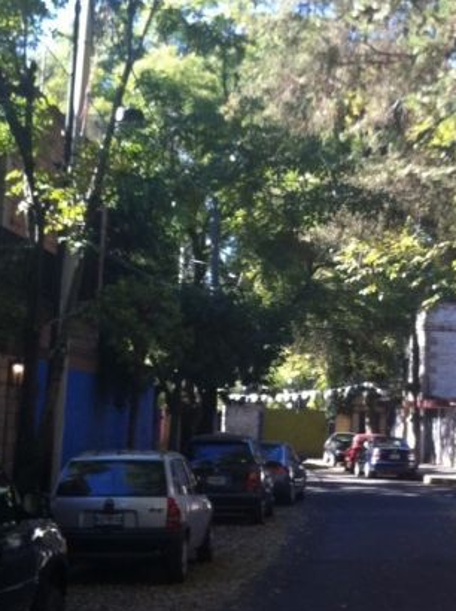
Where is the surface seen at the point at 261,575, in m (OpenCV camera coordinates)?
(0.42, 3.32, 18.39)

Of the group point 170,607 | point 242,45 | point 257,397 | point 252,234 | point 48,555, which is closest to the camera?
point 48,555

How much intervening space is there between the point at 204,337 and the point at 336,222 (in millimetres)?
3670

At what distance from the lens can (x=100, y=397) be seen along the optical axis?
36731 mm

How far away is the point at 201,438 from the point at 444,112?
11.3 m

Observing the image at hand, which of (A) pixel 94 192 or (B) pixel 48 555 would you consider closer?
(B) pixel 48 555

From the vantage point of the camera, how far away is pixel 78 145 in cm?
1958

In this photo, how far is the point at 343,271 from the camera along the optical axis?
34908 mm

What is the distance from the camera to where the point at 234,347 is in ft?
105

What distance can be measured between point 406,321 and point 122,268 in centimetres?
2402

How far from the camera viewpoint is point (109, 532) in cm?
1682

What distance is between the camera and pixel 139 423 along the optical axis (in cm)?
4351

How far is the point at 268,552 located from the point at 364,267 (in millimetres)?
11423

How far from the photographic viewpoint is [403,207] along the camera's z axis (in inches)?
1032

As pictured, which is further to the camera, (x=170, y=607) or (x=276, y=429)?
(x=276, y=429)

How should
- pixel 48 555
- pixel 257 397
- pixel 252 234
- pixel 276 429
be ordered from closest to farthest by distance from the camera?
pixel 48 555
pixel 252 234
pixel 257 397
pixel 276 429

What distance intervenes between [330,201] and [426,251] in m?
2.69

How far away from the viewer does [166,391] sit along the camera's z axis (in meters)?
33.5

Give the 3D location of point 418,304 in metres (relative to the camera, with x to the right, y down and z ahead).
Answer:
(5.48, -0.02, 42.35)

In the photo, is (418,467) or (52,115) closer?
(52,115)

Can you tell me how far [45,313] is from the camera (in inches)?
870

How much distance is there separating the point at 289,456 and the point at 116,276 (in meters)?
9.20

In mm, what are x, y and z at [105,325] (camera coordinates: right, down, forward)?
(-1974, 316, 24075)
